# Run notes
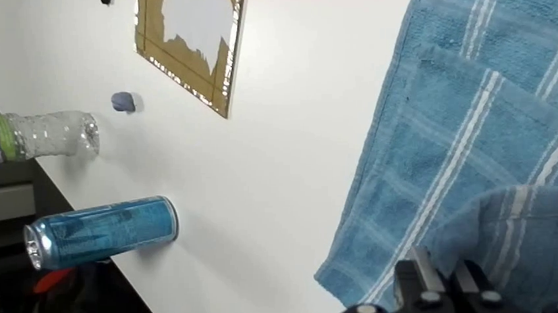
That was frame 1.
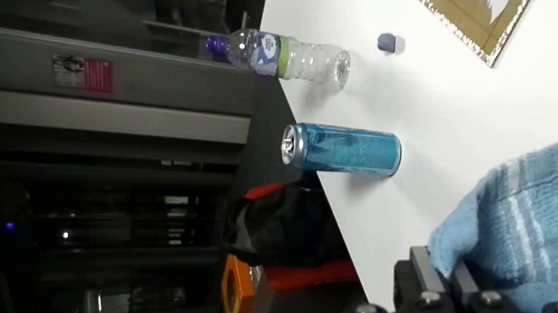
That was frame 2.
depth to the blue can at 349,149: 62 cm
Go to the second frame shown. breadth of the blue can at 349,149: 6 cm
